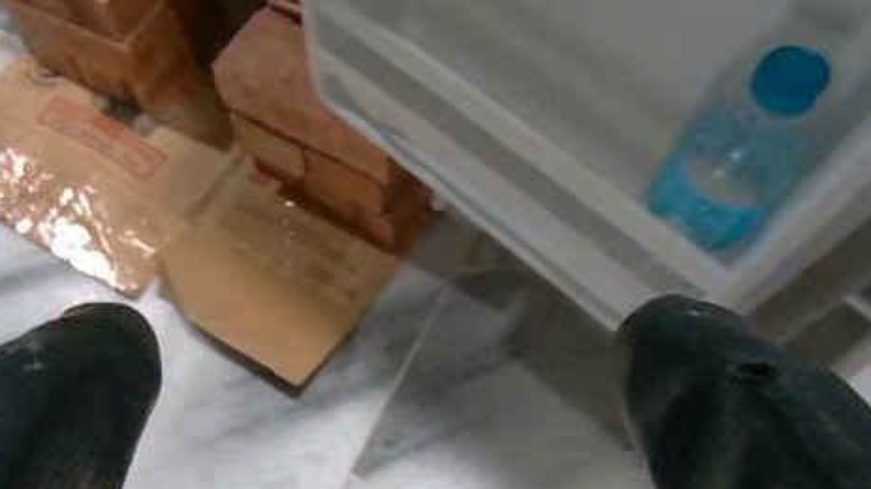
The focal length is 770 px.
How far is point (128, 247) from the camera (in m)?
0.897
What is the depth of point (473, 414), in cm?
79.3
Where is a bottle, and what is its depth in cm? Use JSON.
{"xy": [745, 149], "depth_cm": 36.7}
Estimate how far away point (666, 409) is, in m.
0.088
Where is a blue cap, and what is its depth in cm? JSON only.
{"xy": [792, 76], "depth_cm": 33.3}
